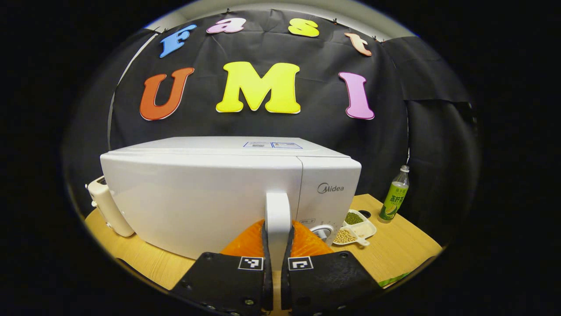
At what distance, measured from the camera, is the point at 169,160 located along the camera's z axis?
10.6 centimetres

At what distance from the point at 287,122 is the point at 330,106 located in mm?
199

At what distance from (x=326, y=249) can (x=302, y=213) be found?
0.06 m

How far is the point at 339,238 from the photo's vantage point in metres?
0.26

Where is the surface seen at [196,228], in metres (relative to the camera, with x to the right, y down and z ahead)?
(-0.096, 0.090, 0.125)

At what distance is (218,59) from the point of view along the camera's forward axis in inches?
16.01

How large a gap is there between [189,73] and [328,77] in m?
0.61

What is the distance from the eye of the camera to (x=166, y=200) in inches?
4.44

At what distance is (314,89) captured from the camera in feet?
1.67

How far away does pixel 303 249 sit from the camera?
80 millimetres

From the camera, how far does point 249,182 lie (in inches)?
4.69

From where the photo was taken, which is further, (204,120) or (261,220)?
(204,120)

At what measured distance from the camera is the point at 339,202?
5.52 inches

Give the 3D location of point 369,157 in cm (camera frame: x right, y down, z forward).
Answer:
(42.0, -1.2, 55.7)

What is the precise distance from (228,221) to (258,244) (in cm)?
5.3

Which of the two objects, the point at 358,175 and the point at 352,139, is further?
the point at 352,139

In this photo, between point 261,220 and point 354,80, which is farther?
point 354,80

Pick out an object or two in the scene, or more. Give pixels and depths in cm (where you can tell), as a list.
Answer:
- food (396, 279)
- white microwave oven (206, 193): 11.6 cm
- green drink bottle (394, 195): 26.7 cm
- wooden table (394, 250)
- white toaster (105, 206)
